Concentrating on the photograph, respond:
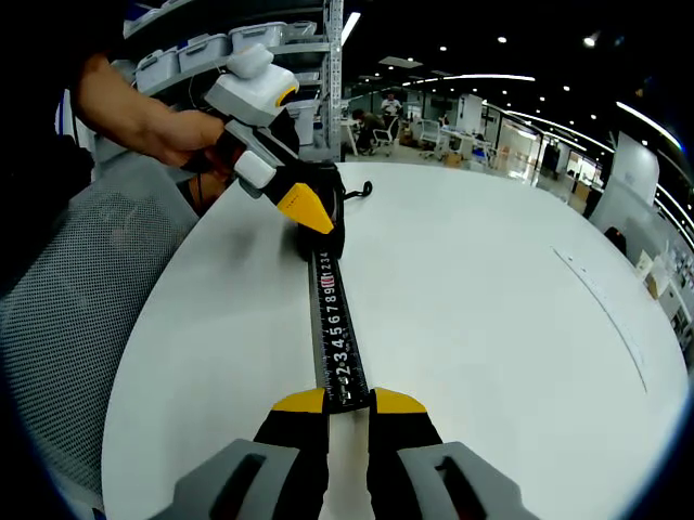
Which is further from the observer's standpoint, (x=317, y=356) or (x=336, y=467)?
(x=317, y=356)

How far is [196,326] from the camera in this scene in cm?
15.9

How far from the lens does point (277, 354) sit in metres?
0.147

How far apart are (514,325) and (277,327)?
201 mm

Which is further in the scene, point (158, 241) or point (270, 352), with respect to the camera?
point (158, 241)

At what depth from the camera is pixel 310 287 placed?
194 mm

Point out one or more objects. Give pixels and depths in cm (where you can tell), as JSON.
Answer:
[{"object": "blade", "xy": [333, 325], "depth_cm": 15.1}, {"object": "case", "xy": [337, 231], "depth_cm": 21.2}, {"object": "mesh chair", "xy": [99, 325]}]

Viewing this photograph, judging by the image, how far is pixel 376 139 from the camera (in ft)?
12.554

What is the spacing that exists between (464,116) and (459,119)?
7.02 inches

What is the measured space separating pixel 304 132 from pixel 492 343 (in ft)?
4.085

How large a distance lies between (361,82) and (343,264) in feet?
20.160

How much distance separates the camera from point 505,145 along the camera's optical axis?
3.715m

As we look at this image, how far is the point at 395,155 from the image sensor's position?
12.590 feet

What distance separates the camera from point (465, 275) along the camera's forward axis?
21.1 centimetres

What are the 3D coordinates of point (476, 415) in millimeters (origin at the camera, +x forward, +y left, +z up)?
(110, -80, -89)

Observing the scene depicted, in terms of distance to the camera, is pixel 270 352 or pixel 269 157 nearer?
pixel 270 352

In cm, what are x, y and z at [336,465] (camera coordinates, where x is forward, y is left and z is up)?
(9.2, 0.7, -10.2)

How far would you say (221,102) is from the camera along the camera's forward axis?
0.422 feet
